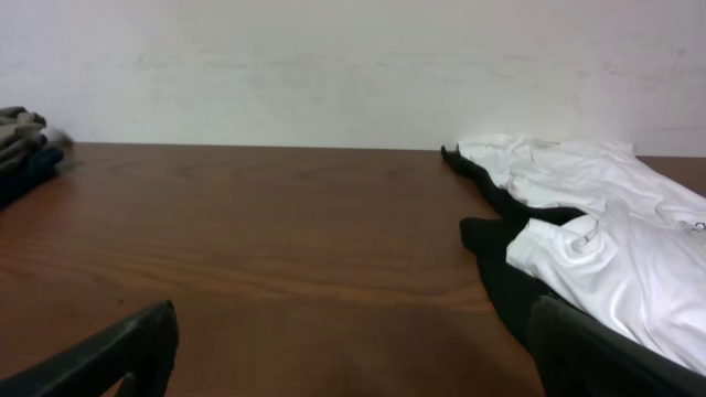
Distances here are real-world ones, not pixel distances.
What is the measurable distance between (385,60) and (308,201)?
24.5cm

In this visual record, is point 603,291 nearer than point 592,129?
Yes

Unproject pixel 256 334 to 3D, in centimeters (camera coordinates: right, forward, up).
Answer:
(-7.7, 29.6, -11.4)

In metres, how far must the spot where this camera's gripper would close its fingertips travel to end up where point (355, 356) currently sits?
0.20

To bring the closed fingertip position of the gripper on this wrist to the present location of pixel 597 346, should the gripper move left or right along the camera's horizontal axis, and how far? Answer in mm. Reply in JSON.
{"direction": "right", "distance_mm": 49}

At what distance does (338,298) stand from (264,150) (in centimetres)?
37.3

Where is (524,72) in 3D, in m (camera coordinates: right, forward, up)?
(0.259, 0.527, 0.185)

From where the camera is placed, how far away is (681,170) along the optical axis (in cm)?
53.3

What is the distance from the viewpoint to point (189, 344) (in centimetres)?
28.8

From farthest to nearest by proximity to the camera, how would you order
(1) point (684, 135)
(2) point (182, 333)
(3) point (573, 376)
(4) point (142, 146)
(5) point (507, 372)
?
1. (4) point (142, 146)
2. (1) point (684, 135)
3. (2) point (182, 333)
4. (5) point (507, 372)
5. (3) point (573, 376)

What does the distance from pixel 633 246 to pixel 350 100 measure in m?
0.41

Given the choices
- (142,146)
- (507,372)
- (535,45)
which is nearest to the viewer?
(507,372)

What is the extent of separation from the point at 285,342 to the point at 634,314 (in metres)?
0.28

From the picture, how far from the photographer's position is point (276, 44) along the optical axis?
53.9 centimetres

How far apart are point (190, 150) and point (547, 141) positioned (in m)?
0.60

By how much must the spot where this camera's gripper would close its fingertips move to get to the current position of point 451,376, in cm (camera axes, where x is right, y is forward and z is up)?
(7.5, 16.7, -9.7)

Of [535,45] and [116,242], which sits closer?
[116,242]

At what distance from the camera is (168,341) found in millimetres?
92

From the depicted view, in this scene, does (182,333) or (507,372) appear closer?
(507,372)

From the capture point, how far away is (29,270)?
0.37m

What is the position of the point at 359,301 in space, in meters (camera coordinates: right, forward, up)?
(0.009, 0.326, -0.095)

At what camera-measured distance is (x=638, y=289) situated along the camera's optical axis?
0.29 metres

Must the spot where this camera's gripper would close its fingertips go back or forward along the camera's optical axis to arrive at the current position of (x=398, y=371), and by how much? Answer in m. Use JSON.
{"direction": "forward", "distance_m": 0.172}

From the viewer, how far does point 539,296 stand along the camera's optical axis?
31.8cm

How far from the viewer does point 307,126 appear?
1.993 feet

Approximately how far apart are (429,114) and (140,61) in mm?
475

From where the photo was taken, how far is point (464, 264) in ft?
1.20
